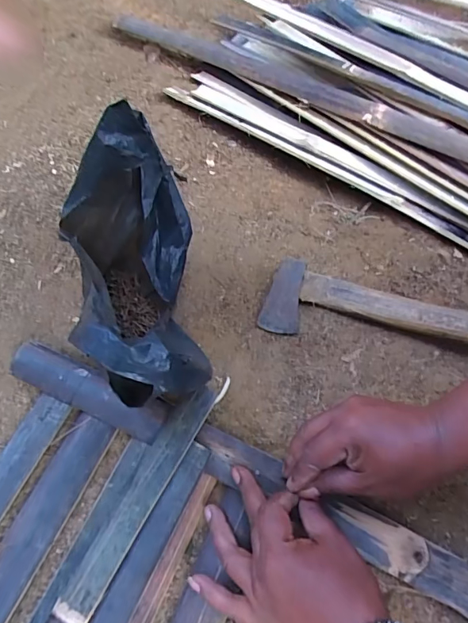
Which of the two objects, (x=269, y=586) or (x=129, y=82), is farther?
(x=129, y=82)

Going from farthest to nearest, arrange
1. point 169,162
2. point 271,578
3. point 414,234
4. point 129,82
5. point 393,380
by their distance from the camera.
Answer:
1. point 129,82
2. point 169,162
3. point 414,234
4. point 393,380
5. point 271,578

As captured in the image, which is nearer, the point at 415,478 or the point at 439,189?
the point at 415,478

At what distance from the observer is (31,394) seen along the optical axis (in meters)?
0.469

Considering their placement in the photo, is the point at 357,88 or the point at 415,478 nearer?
the point at 415,478

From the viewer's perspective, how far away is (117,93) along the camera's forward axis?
72.2cm

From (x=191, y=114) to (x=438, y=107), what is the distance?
36.2 centimetres

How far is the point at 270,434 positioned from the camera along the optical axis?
44.4cm

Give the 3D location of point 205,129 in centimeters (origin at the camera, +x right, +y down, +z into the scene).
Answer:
(-4.5, -28.2, 68.4)

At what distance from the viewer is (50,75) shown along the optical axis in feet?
2.445

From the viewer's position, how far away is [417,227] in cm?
58.1

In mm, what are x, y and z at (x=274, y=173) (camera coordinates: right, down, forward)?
(59, -203, 650)

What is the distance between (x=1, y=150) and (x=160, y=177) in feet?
1.159

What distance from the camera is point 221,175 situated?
0.638 metres

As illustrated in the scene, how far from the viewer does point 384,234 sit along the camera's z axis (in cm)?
58.1

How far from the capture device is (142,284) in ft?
1.716

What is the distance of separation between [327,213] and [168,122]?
11.39 inches

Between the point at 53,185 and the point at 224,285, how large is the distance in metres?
0.289

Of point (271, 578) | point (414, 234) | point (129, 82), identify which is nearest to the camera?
point (271, 578)

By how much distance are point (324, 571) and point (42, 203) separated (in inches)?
21.55

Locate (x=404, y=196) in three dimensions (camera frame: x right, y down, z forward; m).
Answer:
(0.228, -0.153, 0.589)

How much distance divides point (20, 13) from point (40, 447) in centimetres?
83.2

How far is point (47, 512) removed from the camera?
0.403m
